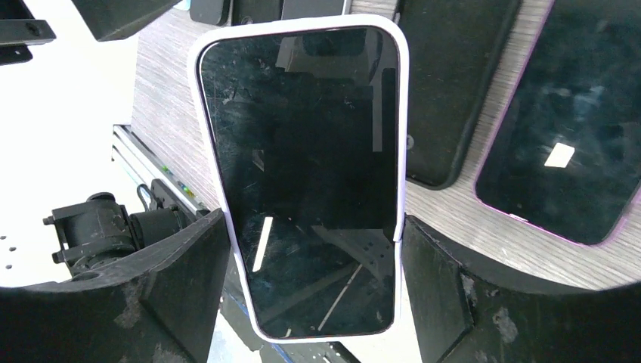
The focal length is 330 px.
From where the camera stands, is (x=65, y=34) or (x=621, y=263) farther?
(x=65, y=34)

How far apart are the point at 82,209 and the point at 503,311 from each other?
45.1 cm

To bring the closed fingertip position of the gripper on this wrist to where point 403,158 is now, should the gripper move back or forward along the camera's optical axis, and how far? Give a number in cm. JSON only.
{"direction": "back", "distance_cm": 2.8}

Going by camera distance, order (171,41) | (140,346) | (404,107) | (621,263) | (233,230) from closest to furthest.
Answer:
(140,346)
(404,107)
(233,230)
(621,263)
(171,41)

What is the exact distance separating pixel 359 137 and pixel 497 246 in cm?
14.2

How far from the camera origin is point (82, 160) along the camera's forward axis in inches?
25.08

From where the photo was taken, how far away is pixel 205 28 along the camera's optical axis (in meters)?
0.398

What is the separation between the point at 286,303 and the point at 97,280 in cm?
9.3

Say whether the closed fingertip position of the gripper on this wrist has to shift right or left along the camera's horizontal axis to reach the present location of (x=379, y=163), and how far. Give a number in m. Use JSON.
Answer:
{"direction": "right", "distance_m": 0.024}

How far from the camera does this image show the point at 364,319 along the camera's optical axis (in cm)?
15.2

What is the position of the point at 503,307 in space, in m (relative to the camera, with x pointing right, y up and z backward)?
(0.036, -0.025, -0.064)

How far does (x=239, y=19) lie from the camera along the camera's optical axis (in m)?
0.346

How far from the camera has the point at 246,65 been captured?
0.109 metres

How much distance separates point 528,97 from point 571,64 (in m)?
0.023

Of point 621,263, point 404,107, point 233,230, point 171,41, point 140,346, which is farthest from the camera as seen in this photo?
point 171,41

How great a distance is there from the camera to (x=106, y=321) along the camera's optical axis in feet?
0.199

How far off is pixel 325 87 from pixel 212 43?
0.040 meters

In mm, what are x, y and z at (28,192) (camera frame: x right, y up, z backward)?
(-542, -18, -596)

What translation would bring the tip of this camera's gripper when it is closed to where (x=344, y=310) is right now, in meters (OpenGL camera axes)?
(0.013, -0.042, -0.001)

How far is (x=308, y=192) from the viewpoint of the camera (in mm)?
128

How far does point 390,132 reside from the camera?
11.7cm

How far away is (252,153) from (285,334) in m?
0.093

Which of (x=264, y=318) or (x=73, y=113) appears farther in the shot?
(x=73, y=113)

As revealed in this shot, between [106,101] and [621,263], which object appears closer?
[621,263]

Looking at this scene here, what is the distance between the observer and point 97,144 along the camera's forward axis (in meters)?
0.643

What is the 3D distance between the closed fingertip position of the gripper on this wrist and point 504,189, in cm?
11.8

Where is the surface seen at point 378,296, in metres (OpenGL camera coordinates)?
(0.025, -0.051, -0.146)
